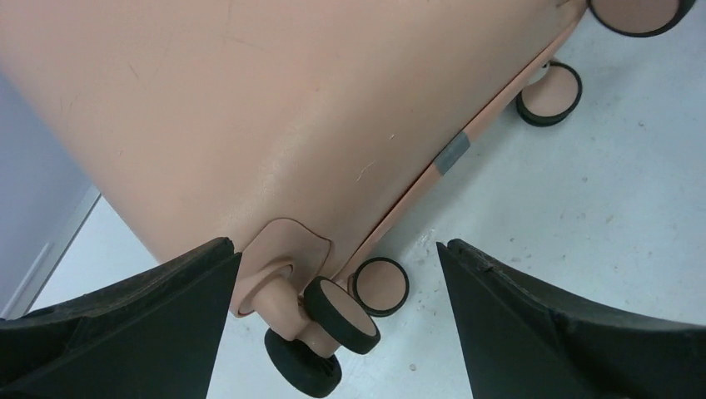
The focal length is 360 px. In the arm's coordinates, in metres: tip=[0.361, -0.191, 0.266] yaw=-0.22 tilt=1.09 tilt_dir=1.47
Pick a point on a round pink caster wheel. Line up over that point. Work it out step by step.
Round pink caster wheel: pixel (378, 283)
Spot straight below the gripper: (393, 261)
Offset right in the image ≈ -0.015 m
Offset up in the image ≈ -0.021 m
Image right, in the arm's axes = (cos(yaw), sin(yaw)) = (cos(-0.22), sin(-0.22)) = (0.976, -0.218)
Image up, in the arm's axes = (-sin(yaw), cos(yaw)) = (0.218, 0.976)
Move = offset right · image right + offset up · image up = -0.015 · (0.976, -0.218) + (-0.021) · (0.218, 0.976) = (-0.019, -0.017) m
Target = tip + move = (0.361, -0.191) + (-0.019, -0.017) = (0.342, -0.208) m
Distance to move = √((-0.019)² + (-0.017)²) = 0.025 m
Lined up already (within 0.02 m)? 0.025 ≥ 0.02, so no
